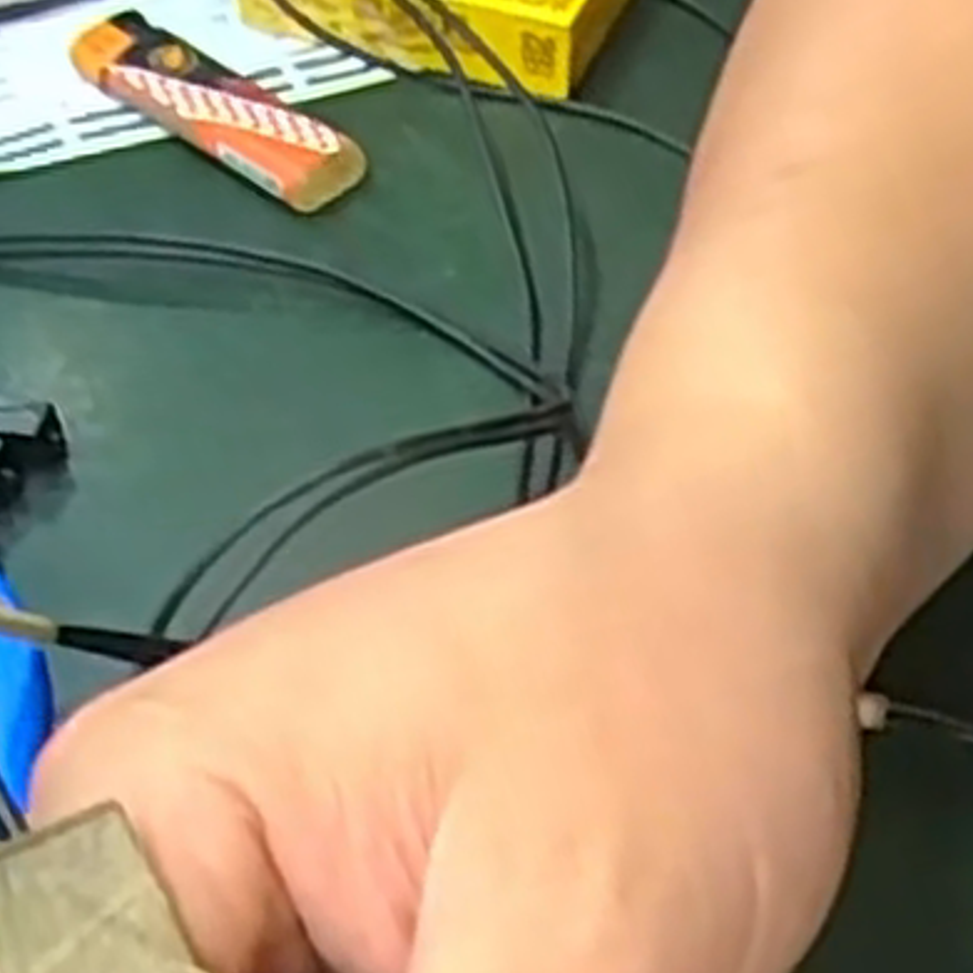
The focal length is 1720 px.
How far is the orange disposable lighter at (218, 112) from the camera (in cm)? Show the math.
Edges: (87, 27), (352, 191)
Physical size ≈ 7.3 cm
Apparent size = √((352 − 87)² + (191 − 27)²) = 312 px
Distance = focal length × physical size / apparent size = 1720 × 7.3 / 312 = 40.2 cm
